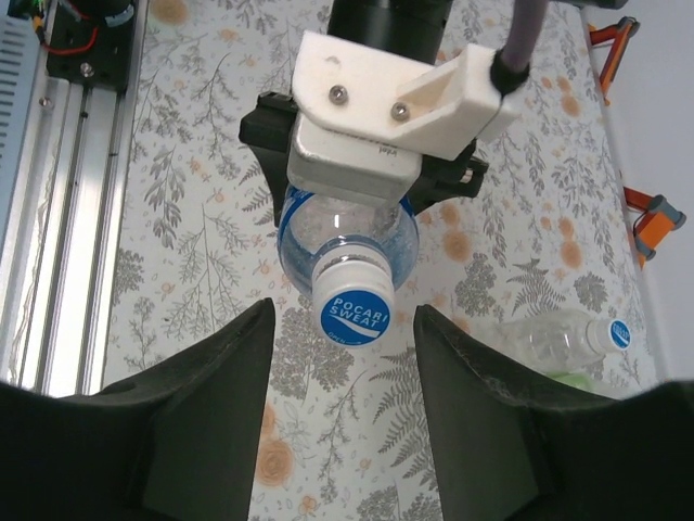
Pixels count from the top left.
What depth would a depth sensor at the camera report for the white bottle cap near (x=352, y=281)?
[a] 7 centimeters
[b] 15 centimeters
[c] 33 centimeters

[b]

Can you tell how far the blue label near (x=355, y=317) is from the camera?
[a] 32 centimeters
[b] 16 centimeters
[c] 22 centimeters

[b]

